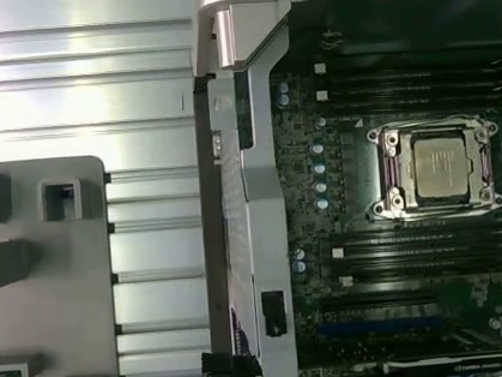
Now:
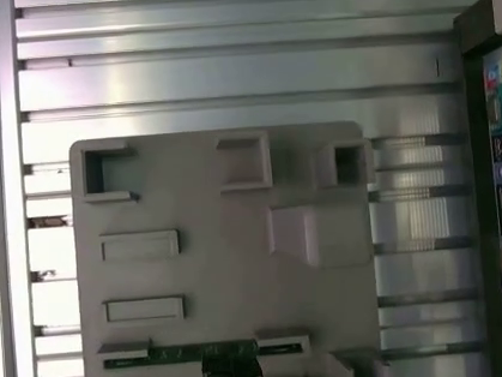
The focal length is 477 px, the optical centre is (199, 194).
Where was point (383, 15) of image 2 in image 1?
[132, 52]
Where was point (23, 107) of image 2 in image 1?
out of view
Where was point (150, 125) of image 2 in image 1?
out of view
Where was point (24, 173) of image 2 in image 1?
out of view
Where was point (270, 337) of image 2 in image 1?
out of view
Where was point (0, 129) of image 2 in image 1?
out of view
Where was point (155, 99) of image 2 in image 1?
out of view
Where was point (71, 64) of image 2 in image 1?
out of view
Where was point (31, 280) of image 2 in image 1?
out of view
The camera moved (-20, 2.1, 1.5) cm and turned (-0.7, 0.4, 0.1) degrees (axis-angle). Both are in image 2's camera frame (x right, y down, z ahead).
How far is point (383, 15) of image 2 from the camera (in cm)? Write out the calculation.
Same point in image 1: (132, 52)
Lens distortion: small
With the camera's turn undone = (132, 52) rotated by (0.7, -0.4, -0.1) degrees = (128, 46)
Shift in x = 128 - 383 = -255 px
Pixels from centre = 128 - 199 = -71 px
Depth = (focal length * move right - pixels from centre * move ahead) / shift = (477 * (-20) - (-71) * 1.5) / (-255) = (-9540 - (-106.5)) / (-255) = -9433.5 / (-255) = 37.0 cm
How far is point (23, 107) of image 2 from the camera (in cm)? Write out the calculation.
Same point in image 1: out of view, so can't triangulate
Depth by eye ~ 35.5 cm
